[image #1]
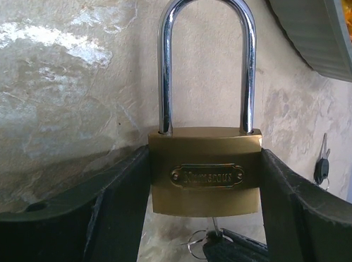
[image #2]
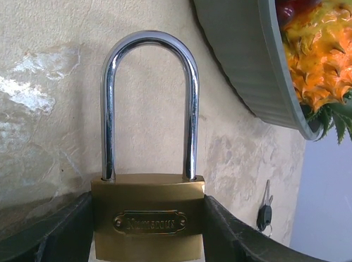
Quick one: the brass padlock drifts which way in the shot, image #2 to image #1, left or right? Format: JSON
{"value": "right"}
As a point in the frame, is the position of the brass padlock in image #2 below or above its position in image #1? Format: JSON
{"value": "below"}
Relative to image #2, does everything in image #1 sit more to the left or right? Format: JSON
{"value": "right"}
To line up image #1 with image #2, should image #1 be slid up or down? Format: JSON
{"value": "down"}
